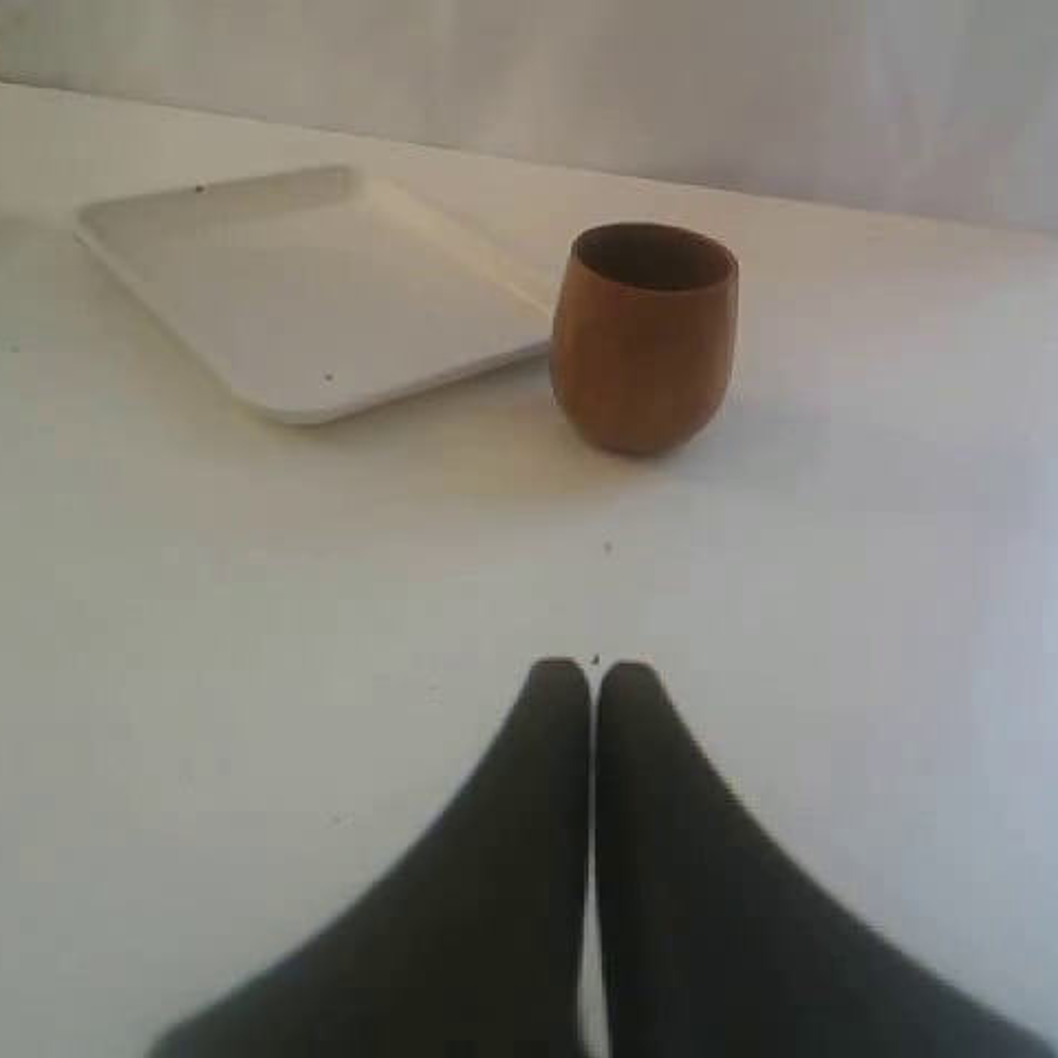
range to the white tray at 322,287 - 0.540 m
grip width for the brown wooden cup at 644,314 - 0.071 m
